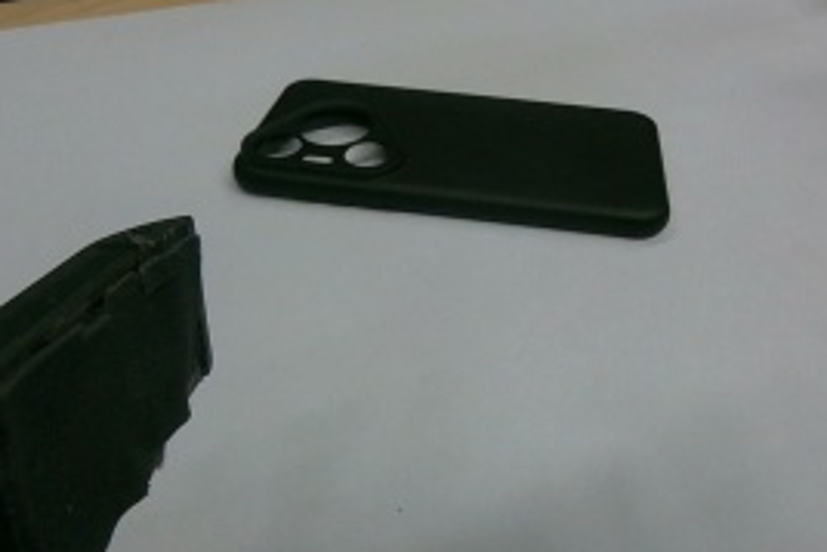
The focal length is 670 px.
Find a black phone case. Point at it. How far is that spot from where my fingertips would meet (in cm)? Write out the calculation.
Where the fingertips would meet: pixel (529, 267), depth ≈ 11.4 cm
Black phone case: pixel (461, 158), depth ≈ 25.9 cm
Forward = object depth − fingertip depth = 25.9 − 11.4 = 14.5 cm
Right of the fingertips ≈ -1.4 cm
Down from the fingertips ≈ -3.2 cm
Distance = √(forward² + right² + down²) = √(14.5² + (-1.4)² + (-3.2)²) = 14.9 cm
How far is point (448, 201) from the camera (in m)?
0.244
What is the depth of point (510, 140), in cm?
27.1
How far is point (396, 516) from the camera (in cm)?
16.1
